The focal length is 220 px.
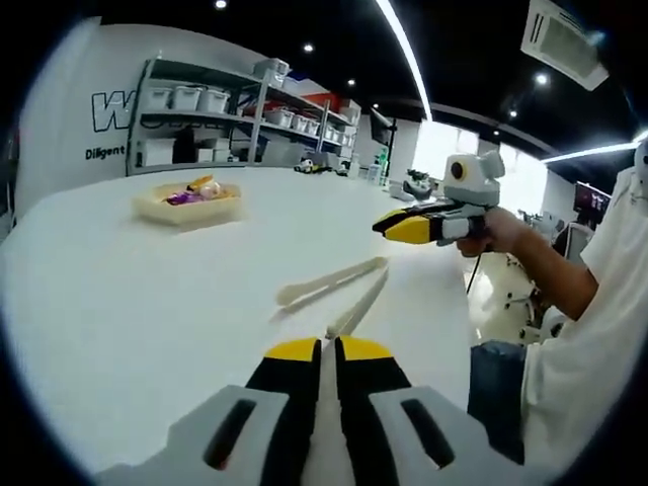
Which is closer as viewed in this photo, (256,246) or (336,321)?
(336,321)

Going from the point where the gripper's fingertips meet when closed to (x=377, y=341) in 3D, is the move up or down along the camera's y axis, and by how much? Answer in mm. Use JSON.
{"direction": "down", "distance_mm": 19}

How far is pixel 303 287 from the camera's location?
0.563 feet

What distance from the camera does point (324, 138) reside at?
3494mm

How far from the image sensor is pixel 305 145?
344.1cm

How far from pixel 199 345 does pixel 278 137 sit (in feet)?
11.247

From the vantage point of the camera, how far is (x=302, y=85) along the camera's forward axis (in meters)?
3.120

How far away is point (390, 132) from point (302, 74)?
93.25 inches

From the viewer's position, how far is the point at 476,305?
1789 millimetres

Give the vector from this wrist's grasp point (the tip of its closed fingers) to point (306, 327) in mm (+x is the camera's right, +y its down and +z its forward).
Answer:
(-12, 8, 15)

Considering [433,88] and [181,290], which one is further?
[433,88]

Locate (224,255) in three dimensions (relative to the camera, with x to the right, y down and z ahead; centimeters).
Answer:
(-10.9, 1.3, 20.6)

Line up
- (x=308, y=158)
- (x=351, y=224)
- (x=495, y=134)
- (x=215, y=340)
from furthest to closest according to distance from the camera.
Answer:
(x=495, y=134) → (x=308, y=158) → (x=351, y=224) → (x=215, y=340)

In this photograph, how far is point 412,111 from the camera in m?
4.419

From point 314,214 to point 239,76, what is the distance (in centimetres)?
258.1

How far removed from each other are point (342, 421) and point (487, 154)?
0.982 feet

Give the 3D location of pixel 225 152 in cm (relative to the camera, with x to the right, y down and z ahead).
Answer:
(-128.3, -113.2, 227.9)

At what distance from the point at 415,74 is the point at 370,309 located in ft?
12.101

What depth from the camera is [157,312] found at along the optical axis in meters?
0.111

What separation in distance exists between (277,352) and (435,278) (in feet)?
0.727

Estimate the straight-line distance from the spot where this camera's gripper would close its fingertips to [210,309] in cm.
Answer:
8.3

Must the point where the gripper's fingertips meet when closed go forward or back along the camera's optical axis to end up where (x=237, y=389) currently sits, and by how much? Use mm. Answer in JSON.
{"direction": "back", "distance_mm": 70}

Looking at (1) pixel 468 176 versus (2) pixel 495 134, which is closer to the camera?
(1) pixel 468 176

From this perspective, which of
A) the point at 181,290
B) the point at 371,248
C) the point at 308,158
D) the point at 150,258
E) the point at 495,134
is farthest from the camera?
the point at 495,134

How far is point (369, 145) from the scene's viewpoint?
15.850 feet

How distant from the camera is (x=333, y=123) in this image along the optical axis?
12.938 feet

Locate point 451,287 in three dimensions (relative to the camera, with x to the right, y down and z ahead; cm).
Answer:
(15.1, 5.4, 22.7)
